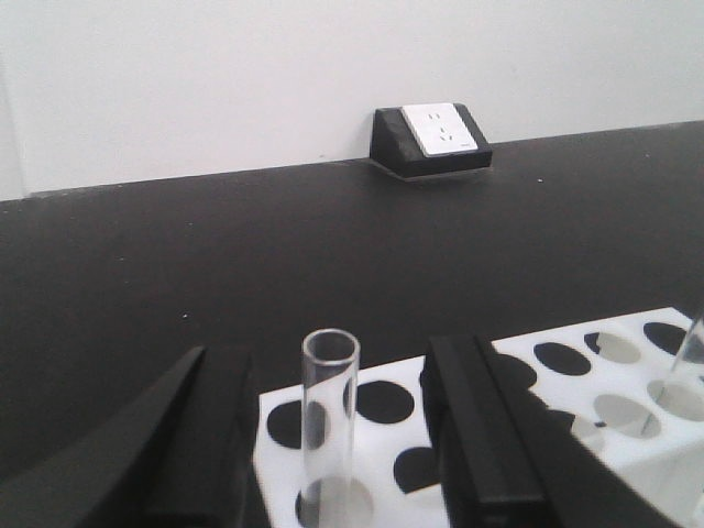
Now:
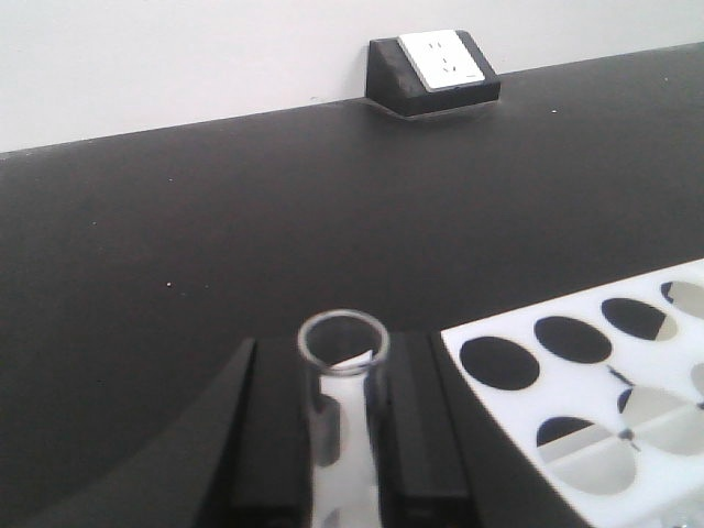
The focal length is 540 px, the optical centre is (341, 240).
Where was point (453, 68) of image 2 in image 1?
[450, 137]
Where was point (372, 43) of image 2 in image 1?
[377, 111]
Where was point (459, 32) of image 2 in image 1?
[456, 105]
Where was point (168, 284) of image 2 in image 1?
[185, 315]
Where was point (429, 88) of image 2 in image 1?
[426, 154]
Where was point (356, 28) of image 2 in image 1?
[364, 97]
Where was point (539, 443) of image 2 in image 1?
hidden
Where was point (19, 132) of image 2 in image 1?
[58, 174]
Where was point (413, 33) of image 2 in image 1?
[414, 104]
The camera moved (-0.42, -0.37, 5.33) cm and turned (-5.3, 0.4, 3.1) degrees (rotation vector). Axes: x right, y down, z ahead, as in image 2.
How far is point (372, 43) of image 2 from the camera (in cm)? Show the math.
Match in image 1: (377, 111)
Lens distortion: small
With the camera's turn undone = (377, 111) rotated by (5.3, -0.4, -3.1) degrees = (366, 55)
Parallax in y = 55 - 43 = 12 px
Pixels from centre = 55 - 240 = -185 px
Depth = (focal length * move down - pixels from centre * move ahead) / parallax = (540 * (-0.37) - (-185) * 5.33) / 12 = (-199.8 - (-986.05)) / 12 = 786.25 / 12 = 65.5 cm
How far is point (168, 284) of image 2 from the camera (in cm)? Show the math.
Match in image 1: (185, 315)
Lens distortion: small
With the camera's turn undone = (185, 315) rotated by (5.3, -0.4, -3.1) degrees = (185, 273)
Parallax in x = 185 - 168 = 17 px
Pixels from centre = 185 - 341 = -156 px
Depth = (focal length * move right - pixels from centre * move ahead) / parallax = (540 * (-0.42) - (-156) * 5.33) / 17 = (-226.8 - (-831.48)) / 17 = 604.68 / 17 = 35.6 cm
